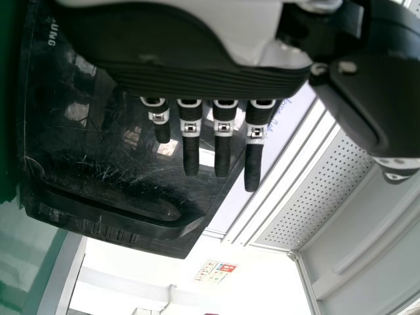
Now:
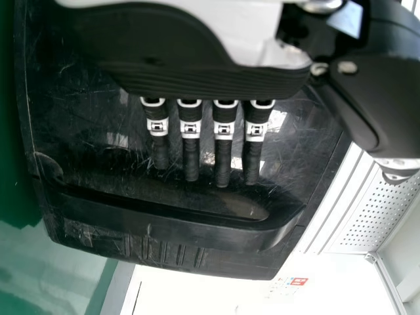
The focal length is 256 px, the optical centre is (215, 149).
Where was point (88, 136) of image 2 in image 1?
[66, 153]
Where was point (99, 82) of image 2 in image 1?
[77, 123]
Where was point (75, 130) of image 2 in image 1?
[57, 148]
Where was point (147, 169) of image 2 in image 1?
[103, 179]
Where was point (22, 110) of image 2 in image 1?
[19, 128]
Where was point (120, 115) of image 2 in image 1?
[88, 144]
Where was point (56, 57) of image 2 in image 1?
[49, 101]
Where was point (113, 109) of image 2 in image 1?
[84, 140]
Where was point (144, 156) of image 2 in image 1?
[101, 170]
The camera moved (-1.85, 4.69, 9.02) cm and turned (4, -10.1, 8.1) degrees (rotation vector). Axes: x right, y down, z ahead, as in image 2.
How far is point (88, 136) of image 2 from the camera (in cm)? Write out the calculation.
Match in image 1: (66, 153)
Lens distortion: too large to triangulate
Depth by eye: about 15.6 cm
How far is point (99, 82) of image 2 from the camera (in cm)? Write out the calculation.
Match in image 1: (77, 123)
Lens distortion: too large to triangulate
Depth by eye: about 13.9 cm
